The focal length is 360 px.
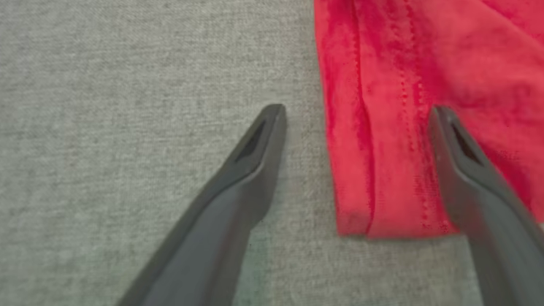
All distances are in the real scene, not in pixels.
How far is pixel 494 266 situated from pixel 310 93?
68mm

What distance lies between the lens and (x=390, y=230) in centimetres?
9.1

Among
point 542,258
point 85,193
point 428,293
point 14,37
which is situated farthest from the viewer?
point 14,37

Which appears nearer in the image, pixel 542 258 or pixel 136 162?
pixel 542 258

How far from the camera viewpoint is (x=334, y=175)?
96mm

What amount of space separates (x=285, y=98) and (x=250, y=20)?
0.035 meters

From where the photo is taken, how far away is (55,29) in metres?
0.131

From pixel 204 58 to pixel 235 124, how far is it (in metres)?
0.027

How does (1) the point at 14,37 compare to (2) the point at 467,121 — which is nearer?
(2) the point at 467,121

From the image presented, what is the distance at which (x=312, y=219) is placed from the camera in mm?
96

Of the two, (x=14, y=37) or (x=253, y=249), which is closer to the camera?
(x=253, y=249)

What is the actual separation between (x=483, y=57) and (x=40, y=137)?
0.131 meters

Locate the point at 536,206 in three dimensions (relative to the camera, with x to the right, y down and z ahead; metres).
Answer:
(0.071, 0.015, 0.087)

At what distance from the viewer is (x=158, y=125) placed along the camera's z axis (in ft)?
0.366

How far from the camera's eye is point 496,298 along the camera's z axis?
6.3 centimetres

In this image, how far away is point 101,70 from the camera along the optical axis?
0.400 ft

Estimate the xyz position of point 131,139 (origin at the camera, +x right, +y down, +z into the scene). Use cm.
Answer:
(-3.9, -0.4, 11.1)

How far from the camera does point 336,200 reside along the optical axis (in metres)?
0.094

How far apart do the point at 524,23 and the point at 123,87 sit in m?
0.130

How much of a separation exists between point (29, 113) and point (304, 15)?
9.0 centimetres

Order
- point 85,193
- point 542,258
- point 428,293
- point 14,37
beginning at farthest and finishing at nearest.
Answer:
point 14,37, point 85,193, point 428,293, point 542,258

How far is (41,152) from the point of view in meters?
0.113

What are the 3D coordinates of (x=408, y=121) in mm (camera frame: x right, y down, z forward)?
(39, -9, 97)
